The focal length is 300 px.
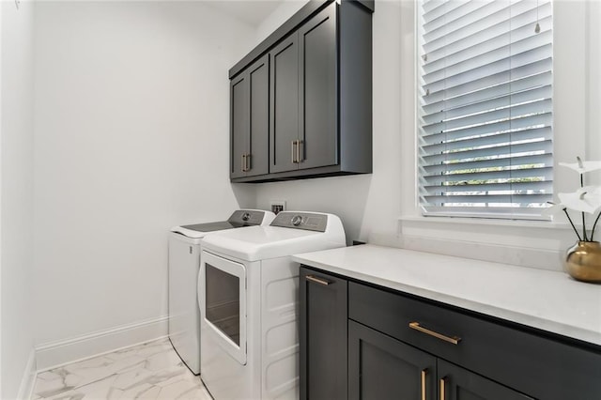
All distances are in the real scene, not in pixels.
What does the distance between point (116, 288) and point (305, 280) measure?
1.65 metres

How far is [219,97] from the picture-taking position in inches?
106

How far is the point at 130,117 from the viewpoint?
2.26 m

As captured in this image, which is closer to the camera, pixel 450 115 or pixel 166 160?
pixel 450 115

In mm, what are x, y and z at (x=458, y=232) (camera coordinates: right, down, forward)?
(753, 154, 1405)

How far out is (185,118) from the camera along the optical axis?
2.51m

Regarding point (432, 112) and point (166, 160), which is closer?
point (432, 112)

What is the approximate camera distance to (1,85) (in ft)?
3.83

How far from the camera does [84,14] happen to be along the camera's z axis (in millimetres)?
2080

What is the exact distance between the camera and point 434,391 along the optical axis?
35.2 inches

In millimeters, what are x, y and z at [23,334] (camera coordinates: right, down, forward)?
(-1551, 756, 1656)

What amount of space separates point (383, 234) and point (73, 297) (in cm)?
214

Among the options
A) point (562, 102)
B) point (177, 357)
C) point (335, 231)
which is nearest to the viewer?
point (562, 102)

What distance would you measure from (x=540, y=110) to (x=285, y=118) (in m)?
1.39

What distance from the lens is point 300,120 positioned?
1.90m

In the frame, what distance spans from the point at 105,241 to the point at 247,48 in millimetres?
2142

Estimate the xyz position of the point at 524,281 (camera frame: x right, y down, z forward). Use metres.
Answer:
(0.76, 0.27, 1.00)

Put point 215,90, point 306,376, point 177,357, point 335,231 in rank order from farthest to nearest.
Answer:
point 215,90, point 177,357, point 335,231, point 306,376

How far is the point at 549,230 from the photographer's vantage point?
1.14 metres

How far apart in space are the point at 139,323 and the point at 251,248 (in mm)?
1551

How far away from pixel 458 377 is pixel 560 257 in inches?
26.1

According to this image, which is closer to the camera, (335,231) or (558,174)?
(558,174)

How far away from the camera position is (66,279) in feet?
6.64
